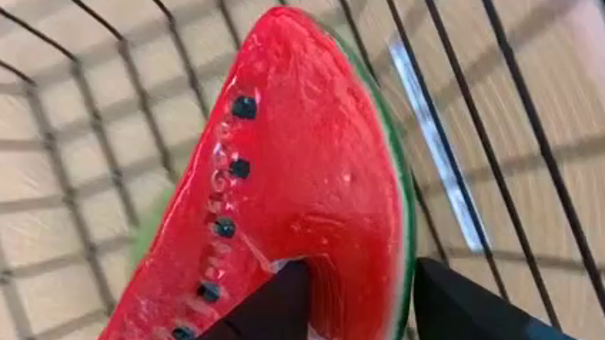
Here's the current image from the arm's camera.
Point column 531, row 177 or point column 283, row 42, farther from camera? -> Probably point column 531, row 177.
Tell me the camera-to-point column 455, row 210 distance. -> The depth is 198 millimetres.
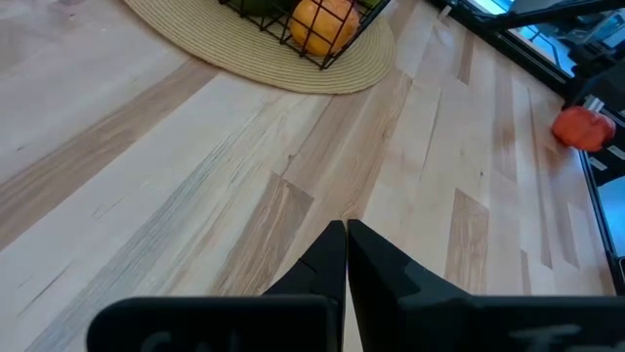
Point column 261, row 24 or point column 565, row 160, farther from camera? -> Probably point column 565, row 160.
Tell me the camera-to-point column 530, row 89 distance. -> The depth is 592 millimetres.
